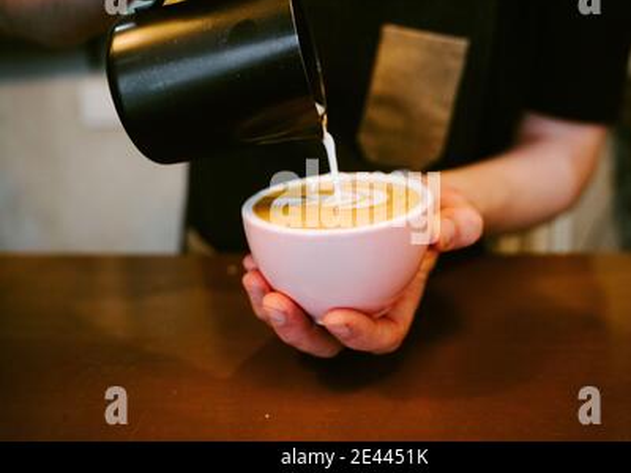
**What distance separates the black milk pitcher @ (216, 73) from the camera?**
Approximately 48.8 cm.

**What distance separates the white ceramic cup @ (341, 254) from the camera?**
Approximately 48.0 cm.

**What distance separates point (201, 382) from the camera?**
Approximately 52.9 cm.

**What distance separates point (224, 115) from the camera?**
Approximately 49.6 cm.

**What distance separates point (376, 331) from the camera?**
Approximately 51.1 cm.

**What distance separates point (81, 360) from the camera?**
Approximately 55.9 cm.

